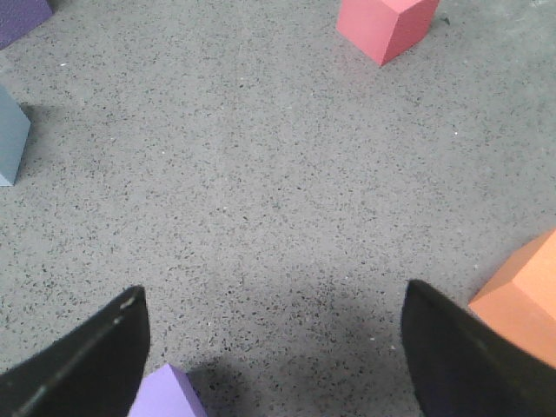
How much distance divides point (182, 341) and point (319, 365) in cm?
9.1

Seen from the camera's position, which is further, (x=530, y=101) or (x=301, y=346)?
(x=530, y=101)

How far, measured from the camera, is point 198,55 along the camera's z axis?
1.309 ft

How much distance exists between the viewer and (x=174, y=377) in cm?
21.9

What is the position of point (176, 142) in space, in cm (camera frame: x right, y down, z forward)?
(-8.2, -4.7, 35.5)

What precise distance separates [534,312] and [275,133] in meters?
0.223

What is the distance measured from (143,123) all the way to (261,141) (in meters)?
0.101

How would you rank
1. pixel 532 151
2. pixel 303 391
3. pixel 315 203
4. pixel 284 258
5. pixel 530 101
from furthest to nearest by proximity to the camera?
pixel 530 101
pixel 532 151
pixel 315 203
pixel 284 258
pixel 303 391

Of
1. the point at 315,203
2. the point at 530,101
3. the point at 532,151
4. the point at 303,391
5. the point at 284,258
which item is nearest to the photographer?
the point at 303,391

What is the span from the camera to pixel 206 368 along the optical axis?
0.278 metres

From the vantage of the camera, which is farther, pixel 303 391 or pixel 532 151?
pixel 532 151

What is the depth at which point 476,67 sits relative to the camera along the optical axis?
0.407 metres

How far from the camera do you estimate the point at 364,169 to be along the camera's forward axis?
0.351 metres

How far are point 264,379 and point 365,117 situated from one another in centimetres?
22.8

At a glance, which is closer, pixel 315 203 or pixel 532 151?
pixel 315 203

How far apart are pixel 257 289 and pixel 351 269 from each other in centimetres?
7.0

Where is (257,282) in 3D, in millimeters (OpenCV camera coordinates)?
(-13, 60, 304)

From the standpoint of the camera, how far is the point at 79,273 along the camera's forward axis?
302mm

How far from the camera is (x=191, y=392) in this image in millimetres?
253

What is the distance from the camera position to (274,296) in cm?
30.0

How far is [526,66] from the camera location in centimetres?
41.1

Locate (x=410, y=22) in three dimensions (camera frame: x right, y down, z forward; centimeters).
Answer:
(11.7, -15.3, 37.4)

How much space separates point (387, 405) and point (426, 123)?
0.750ft
